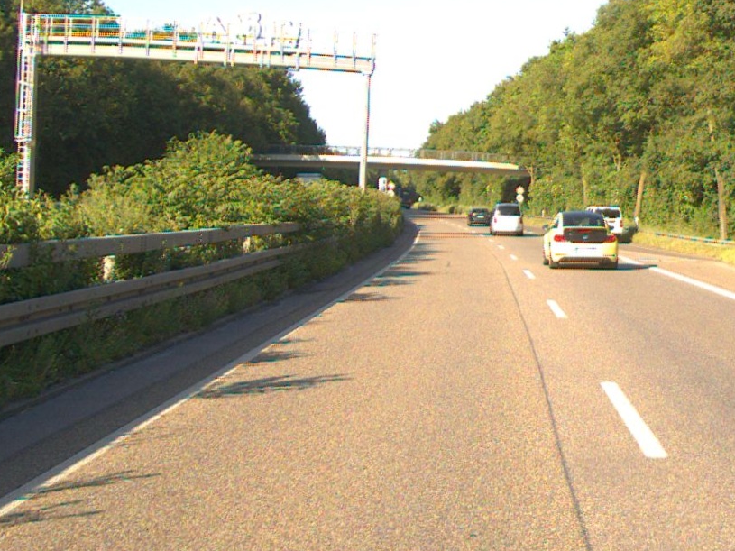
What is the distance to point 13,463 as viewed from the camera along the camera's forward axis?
900cm

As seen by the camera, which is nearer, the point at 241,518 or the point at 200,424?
the point at 241,518

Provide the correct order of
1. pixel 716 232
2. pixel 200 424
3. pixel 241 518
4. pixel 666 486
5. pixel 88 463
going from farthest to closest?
pixel 716 232
pixel 200 424
pixel 88 463
pixel 666 486
pixel 241 518

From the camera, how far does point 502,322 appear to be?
777 inches

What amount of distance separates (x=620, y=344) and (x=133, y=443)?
326 inches

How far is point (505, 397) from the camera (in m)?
12.0

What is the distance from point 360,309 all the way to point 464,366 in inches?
311

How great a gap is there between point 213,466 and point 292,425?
5.54 ft

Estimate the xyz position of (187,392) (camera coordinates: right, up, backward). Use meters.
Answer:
(-1.45, -0.91, -12.28)

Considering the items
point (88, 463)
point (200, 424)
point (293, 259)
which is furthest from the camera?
point (293, 259)

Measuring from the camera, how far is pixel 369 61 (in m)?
71.0

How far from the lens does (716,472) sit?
8.50 meters

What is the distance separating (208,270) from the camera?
64.1 feet

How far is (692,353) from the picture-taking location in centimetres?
1577

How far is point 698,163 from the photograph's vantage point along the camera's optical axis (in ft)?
230

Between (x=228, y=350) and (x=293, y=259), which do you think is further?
(x=293, y=259)

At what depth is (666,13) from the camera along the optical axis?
66.8 m

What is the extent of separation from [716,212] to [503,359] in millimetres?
56953

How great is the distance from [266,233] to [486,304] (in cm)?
439

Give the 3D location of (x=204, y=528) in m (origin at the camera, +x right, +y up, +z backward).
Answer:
(-0.77, -1.16, -7.25)

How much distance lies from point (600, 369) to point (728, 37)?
5139 centimetres

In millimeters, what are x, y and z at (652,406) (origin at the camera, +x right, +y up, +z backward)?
(2242, -994, -11403)

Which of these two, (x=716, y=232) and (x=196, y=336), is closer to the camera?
(x=196, y=336)
